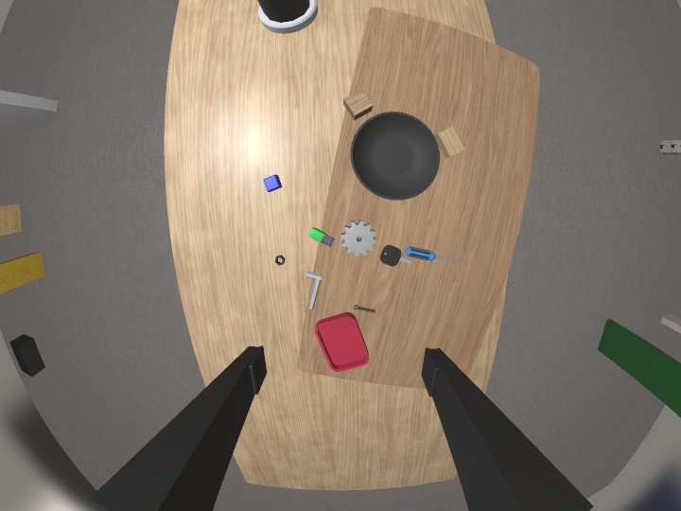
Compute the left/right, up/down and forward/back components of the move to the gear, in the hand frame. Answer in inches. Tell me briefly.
Estimate: 0.7 inches right, 0.6 inches up and 9.8 inches forward.
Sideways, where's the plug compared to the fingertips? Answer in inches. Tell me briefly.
1.3 inches left.
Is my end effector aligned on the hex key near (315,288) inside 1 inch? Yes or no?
no
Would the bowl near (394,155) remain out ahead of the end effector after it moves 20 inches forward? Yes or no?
no
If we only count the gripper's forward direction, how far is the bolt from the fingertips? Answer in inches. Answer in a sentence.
I'd say 10.4 inches.
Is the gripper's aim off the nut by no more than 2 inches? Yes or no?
no
